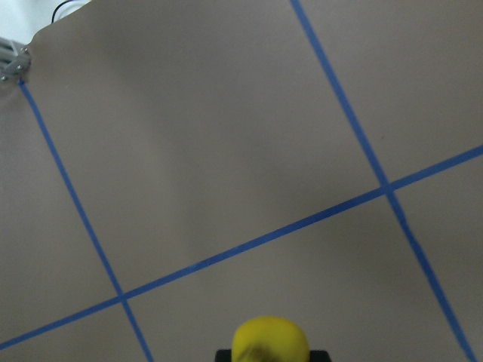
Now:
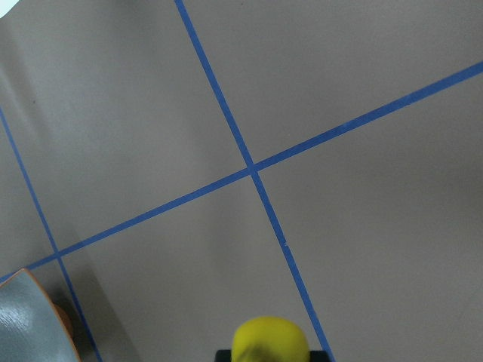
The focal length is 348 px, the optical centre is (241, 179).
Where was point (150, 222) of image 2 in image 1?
[33, 342]
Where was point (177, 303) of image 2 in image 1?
out of view
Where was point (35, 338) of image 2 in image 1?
out of view
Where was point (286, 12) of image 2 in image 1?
[142, 173]
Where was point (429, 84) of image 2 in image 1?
[249, 240]
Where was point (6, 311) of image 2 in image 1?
out of view
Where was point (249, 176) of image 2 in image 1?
[118, 305]
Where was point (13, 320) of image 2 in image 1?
out of view
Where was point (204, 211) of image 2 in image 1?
[81, 334]
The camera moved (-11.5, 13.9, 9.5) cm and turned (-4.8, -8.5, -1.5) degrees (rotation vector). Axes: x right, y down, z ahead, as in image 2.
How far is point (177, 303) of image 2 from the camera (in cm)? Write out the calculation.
Match in image 1: out of view, so can't triangulate
Depth by eye ≈ 51.5 cm
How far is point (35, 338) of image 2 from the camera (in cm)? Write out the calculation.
Match in image 1: out of view, so can't triangulate
Depth by eye ≈ 57.1 cm
